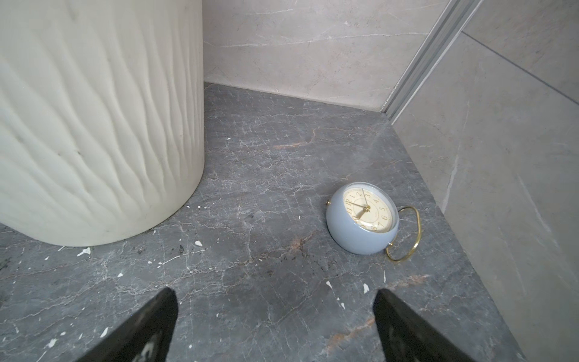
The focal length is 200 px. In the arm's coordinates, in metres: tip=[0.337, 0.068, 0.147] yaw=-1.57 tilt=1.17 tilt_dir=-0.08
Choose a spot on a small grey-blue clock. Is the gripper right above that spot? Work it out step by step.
Small grey-blue clock: pixel (362, 211)
Where the gripper would land: (248, 331)
Gap right in the picture ≈ 0.127 m
Gap up in the picture ≈ 0.110 m
Picture right, in the arm's axes = (cos(yaw), sin(yaw)) = (cos(-1.57), sin(-1.57)) = (0.001, -1.000)
Picture up, in the arm's axes = (-sin(yaw), cos(yaw)) = (1.000, 0.001)
Move = gap right · picture right + gap up · picture up = 0.127 · (0.001, -1.000) + 0.110 · (1.000, 0.001) = (0.110, -0.127) m
Goal = tip + move = (0.337, 0.068) + (0.110, -0.127) = (0.447, -0.059) m
Length of the move = √(0.110² + (-0.127)²) = 0.168 m
Lined up (within 0.02 m)? 0.168 ≥ 0.02, so no
